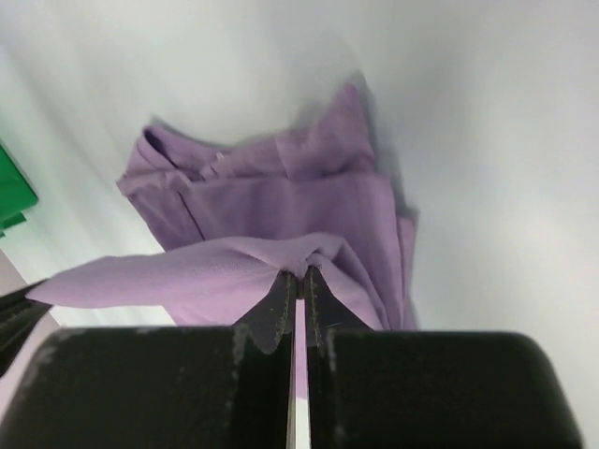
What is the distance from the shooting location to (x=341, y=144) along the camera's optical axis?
196mm

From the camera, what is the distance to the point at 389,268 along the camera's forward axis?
0.695 ft

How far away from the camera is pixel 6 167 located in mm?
443

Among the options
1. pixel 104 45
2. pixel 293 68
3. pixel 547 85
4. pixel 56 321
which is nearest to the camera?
pixel 547 85

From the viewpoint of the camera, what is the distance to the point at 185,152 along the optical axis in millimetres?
267

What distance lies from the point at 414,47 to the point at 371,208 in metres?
0.081

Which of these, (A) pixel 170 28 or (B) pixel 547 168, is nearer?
(B) pixel 547 168

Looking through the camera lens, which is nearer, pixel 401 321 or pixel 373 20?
pixel 373 20

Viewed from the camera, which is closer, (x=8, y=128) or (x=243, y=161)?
(x=243, y=161)

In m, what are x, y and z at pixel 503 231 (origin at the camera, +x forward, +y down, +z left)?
(0.183, 0.002, -0.100)

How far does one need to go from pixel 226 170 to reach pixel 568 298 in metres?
0.212

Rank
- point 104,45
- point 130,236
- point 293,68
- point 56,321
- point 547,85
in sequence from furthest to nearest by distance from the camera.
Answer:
point 56,321
point 130,236
point 104,45
point 293,68
point 547,85

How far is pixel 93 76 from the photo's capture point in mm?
294

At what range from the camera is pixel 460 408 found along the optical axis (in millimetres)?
30

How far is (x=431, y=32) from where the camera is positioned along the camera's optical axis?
6.18 inches

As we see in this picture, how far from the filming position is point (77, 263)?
504 millimetres

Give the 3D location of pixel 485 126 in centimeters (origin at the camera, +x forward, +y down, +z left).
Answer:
(16.4, -4.5, -8.2)

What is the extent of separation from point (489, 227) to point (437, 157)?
45 mm

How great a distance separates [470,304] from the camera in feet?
0.701

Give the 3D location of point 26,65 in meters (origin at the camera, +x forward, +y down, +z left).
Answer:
(0.339, -0.151, 0.259)

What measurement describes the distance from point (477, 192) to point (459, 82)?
5.3cm

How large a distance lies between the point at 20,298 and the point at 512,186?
12.87 inches

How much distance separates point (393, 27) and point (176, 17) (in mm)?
139
